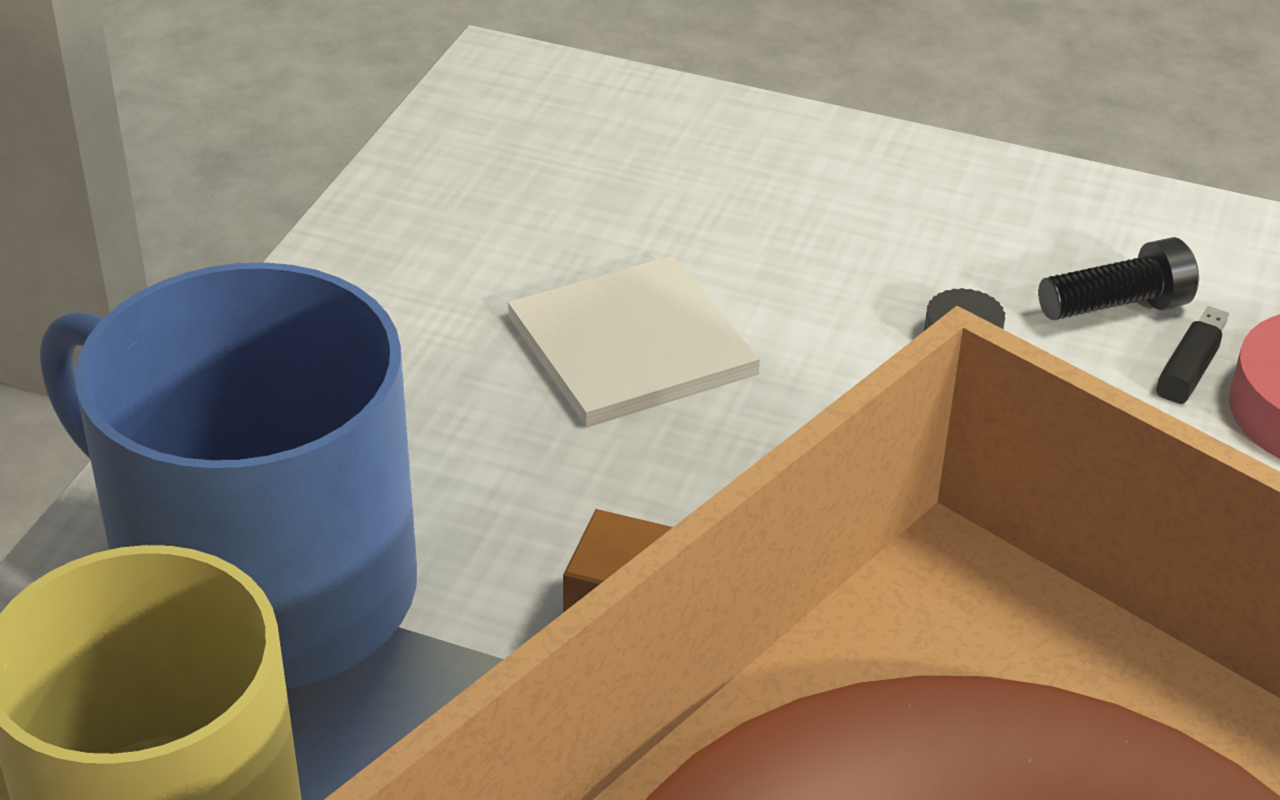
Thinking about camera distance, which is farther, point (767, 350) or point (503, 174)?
point (503, 174)

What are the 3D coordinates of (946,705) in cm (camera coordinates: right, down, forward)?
(8.7, 8.6, 60.2)

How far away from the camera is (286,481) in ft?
1.877

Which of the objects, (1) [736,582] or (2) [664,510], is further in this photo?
(2) [664,510]

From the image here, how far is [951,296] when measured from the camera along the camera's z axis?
0.751 meters

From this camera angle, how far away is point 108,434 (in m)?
0.573

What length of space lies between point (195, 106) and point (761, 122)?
4.845ft

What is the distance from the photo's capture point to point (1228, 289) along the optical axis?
30.62 inches

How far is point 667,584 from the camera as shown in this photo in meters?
0.567

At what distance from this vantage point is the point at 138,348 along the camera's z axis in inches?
24.65

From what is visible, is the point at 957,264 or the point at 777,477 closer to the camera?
the point at 777,477

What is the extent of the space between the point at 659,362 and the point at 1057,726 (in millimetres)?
202

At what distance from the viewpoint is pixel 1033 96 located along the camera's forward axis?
2.268 metres

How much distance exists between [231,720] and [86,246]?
128.1 cm

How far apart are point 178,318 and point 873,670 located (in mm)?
231

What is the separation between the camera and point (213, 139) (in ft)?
7.156

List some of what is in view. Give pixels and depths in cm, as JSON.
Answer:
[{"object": "tile", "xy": [632, 340], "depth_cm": 73.9}, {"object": "mug", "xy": [246, 399], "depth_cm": 66.2}]

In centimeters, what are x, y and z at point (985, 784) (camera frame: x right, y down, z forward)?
(9.5, 10.6, 58.7)
